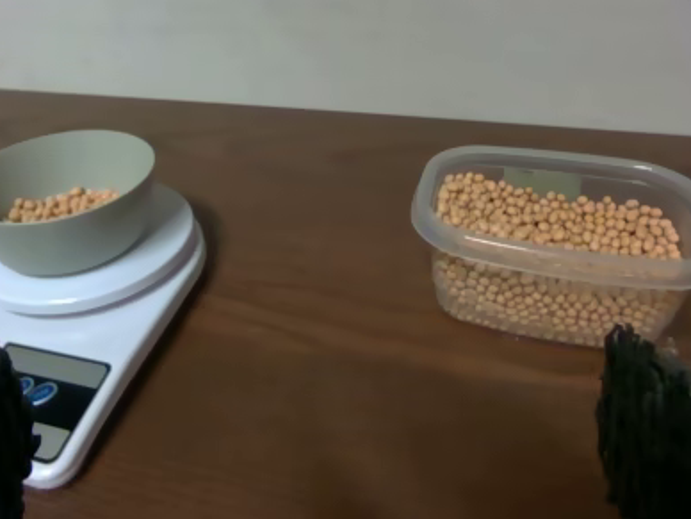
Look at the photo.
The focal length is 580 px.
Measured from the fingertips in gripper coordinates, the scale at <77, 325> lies 5.0 inches left, 5.1 inches down and 7.7 inches forward.
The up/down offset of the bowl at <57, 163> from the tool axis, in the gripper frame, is 2.9 inches down.
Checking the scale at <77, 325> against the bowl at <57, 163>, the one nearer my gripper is the scale.
